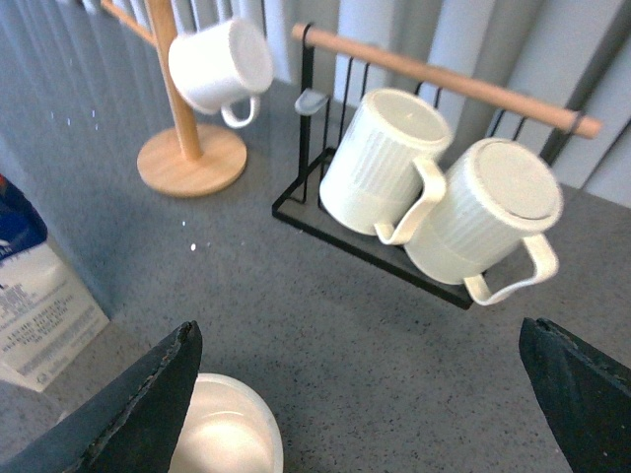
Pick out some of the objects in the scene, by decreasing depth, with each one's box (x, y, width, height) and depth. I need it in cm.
wooden mug stand: [102, 0, 144, 197], 47.4 cm
black dish rack: [272, 24, 313, 285], 44.9 cm
white mug: [169, 18, 104, 110], 34.3 cm
white mug: [319, 89, 134, 155], 30.2 cm
white mug: [169, 373, 114, 100], 27.1 cm
white mug: [404, 138, 159, 167], 26.2 cm

